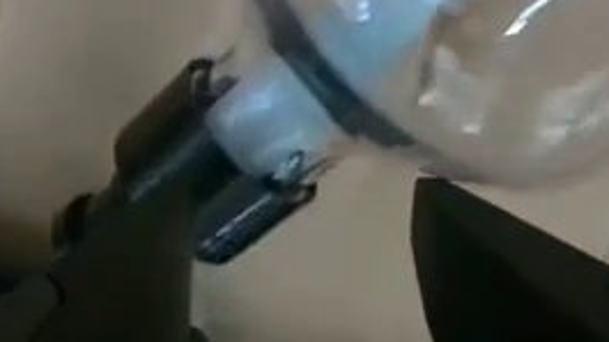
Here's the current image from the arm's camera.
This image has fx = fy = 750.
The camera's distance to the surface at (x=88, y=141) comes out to 15.3 centimetres.
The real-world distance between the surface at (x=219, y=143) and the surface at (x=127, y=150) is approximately 1.7 centimetres.
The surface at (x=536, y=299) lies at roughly 7.5 centimetres from the camera.
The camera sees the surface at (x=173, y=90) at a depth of 11.3 centimetres.
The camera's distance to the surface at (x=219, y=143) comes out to 10.5 centimetres.
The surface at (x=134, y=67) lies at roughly 14.5 centimetres from the camera.
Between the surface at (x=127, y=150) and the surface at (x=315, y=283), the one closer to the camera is the surface at (x=127, y=150).
